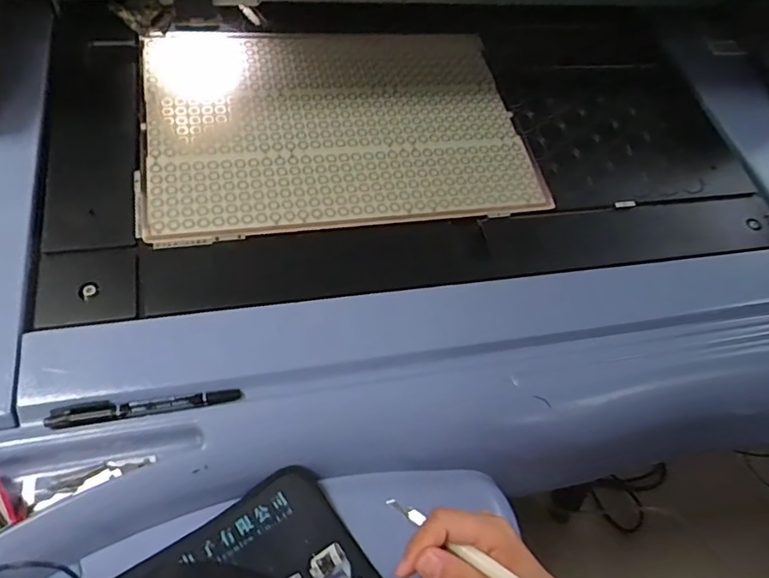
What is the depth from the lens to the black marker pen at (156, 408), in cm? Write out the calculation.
Edge pixels: (43, 420), (242, 392)
Real span parallel to the image plane ≈ 15.4 cm
Span in pixels = sqrt((242 - 43)^2 + (420 - 392)^2) = 201 px
Focal length ≈ 570 px
Distance = focal length * real span / span in pixels = 570 * 15.4 / 201 = 43.7 cm
